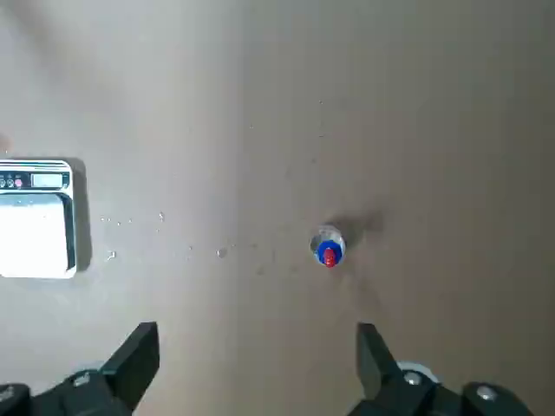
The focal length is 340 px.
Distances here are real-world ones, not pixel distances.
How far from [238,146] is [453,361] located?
1.769 feet

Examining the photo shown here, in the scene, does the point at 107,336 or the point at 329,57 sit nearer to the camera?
the point at 329,57

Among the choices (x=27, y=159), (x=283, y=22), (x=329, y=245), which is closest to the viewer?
(x=329, y=245)

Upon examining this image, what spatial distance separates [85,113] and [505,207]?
735 millimetres

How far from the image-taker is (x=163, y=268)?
0.599m

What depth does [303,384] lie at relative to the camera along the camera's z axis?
2.007ft

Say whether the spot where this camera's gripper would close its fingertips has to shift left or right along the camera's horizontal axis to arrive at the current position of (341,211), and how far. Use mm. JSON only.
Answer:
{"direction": "right", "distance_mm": 115}

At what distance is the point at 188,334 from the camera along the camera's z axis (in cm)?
61.1

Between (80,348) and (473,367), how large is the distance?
71.9 centimetres

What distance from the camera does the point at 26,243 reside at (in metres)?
0.570

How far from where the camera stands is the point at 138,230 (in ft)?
1.947

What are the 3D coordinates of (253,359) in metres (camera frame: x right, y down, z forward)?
(-0.046, 0.274, 0.611)

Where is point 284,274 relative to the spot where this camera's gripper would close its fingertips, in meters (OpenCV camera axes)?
(0.018, 0.059, 0.435)

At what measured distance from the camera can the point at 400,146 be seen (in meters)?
0.559

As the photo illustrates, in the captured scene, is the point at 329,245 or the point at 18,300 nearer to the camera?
the point at 329,245

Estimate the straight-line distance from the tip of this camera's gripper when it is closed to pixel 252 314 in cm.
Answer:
46.7

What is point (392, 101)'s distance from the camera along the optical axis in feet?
1.810

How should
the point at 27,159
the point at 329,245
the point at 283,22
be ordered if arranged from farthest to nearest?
1. the point at 27,159
2. the point at 283,22
3. the point at 329,245

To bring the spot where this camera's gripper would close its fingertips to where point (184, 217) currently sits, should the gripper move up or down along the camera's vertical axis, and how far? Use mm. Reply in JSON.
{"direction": "up", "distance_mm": 40}

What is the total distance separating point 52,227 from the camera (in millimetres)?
566

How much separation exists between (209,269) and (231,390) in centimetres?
23.2

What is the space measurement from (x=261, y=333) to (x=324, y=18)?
54.8cm

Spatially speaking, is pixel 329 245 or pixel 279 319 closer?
pixel 329 245

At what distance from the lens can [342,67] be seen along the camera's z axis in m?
0.549

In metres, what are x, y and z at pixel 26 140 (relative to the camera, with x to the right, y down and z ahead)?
(-0.443, -0.121, 0.585)

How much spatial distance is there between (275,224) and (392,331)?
282 mm

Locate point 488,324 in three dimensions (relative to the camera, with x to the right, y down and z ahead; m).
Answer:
(0.369, 0.203, 0.586)
